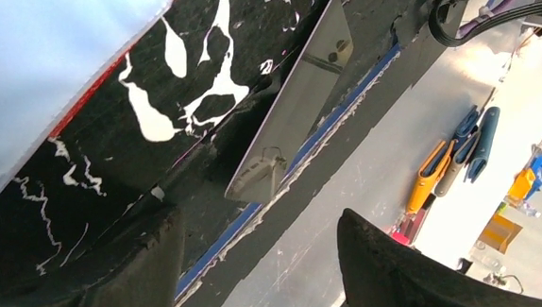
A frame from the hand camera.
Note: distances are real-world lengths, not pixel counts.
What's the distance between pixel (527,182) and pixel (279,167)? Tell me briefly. Straight-line distance, pixel (527,182) to pixel (279,167): 2613 mm.
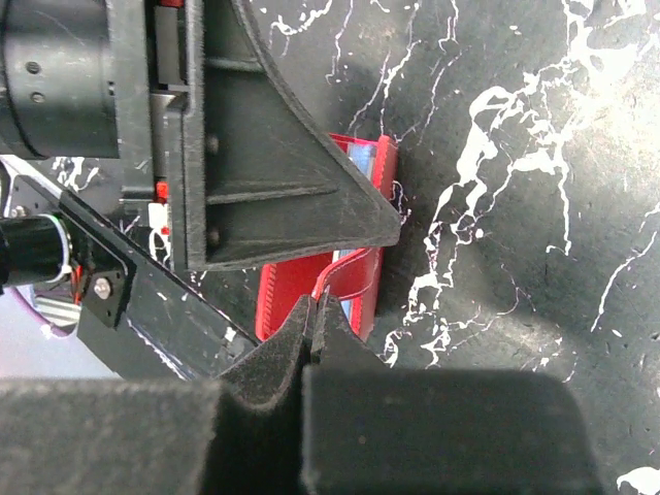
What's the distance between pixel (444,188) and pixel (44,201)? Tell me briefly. Straight-line distance, pixel (444,188) to pixel (44,201): 398 mm.
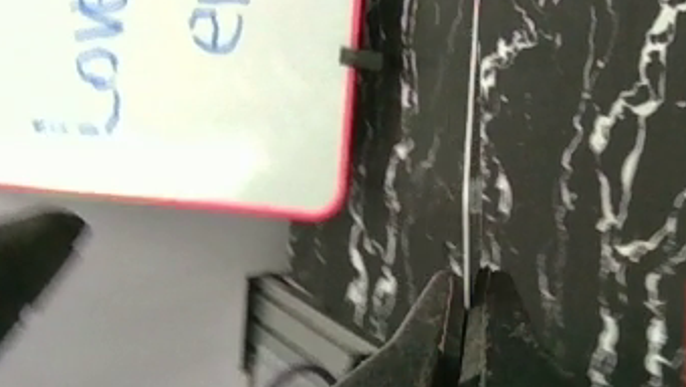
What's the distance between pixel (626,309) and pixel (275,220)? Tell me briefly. Straight-line distance, pixel (626,309) to pixel (275,220): 433 mm.
